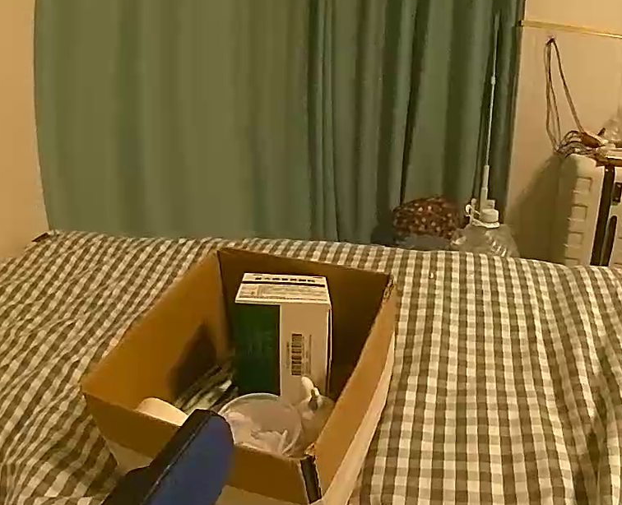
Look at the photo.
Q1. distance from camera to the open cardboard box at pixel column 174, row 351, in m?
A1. 0.45 metres.

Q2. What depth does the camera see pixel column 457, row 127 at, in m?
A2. 2.24 metres.

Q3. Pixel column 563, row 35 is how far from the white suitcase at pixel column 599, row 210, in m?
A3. 0.84 metres.

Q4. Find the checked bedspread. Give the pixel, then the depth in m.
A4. column 570, row 376, 0.42 metres

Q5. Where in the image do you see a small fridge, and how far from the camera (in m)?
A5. No small fridge in this image.

